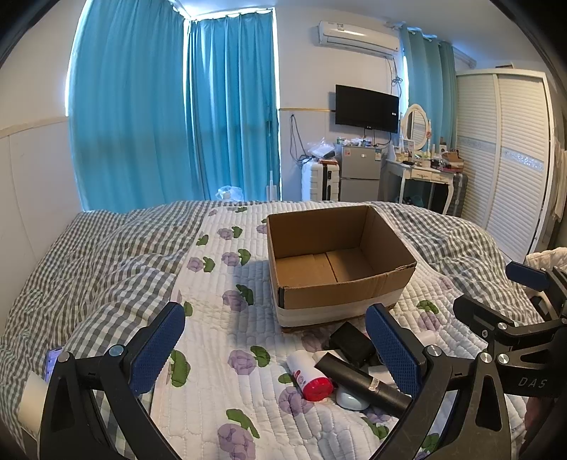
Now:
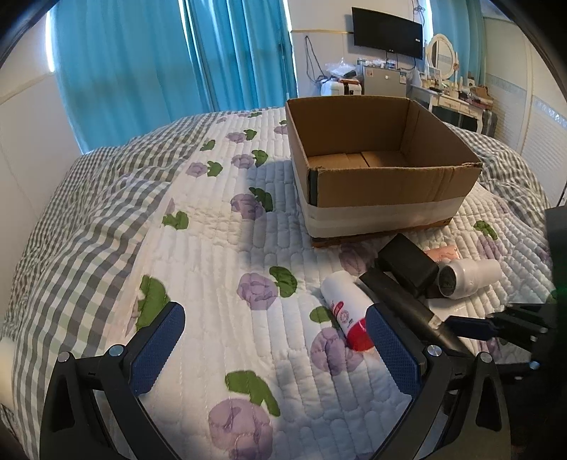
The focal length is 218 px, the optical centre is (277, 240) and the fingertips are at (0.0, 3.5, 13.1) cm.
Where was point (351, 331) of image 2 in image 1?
[305, 388]
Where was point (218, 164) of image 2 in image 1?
[211, 260]
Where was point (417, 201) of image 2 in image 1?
[358, 299]
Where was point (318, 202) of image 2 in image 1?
[285, 306]
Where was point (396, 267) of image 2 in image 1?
[343, 347]
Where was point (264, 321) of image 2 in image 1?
[247, 382]
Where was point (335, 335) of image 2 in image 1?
[294, 391]
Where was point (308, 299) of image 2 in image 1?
[277, 368]
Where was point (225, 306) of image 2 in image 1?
[222, 372]
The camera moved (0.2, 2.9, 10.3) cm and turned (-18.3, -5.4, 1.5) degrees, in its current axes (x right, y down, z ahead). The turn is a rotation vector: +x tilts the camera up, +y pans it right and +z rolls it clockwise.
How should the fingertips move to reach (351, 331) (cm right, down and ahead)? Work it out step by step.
Match in image 1: (305, 388)
Lens distortion: significant, but it mostly cancels in the depth
Without the rotation = (305, 388) rotated by (18.3, 5.4, -1.5) degrees = (323, 303)
Parallax in x = 323 - 351 = -28 px
Pixels from centre = 323 - 277 = 46 px
Depth = (focal length * move right - pixels from centre * move ahead) / parallax = (218 * 0.2 - 46 * 10.3) / (-28) = (43.6 - 473.8) / (-28) = -430.2 / (-28) = 15.4 cm
Right of the camera: about 5.8 cm
Down from the camera: about 7.1 cm
From the fingertips = (right, down, depth) - fingertips = (5.8, 7.1, 15.4) - (0.0, 3.5, 13.1) = (5.8, 3.6, 2.3) cm
If I closed now, would that point be between the fingertips? no
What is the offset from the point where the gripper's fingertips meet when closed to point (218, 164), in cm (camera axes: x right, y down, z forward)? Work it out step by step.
Match in image 1: (211, 260)
Lens distortion: too large to triangulate
Estimated depth: about 32.3 cm
Right of the camera: about -9.4 cm
Down from the camera: about -12.1 cm
From the fingertips = (right, down, depth) - fingertips = (-9.4, -12.1, 32.3) - (0.0, 3.5, 13.1) = (-9.4, -15.6, 19.2) cm
If I closed now, would that point be between the fingertips? no
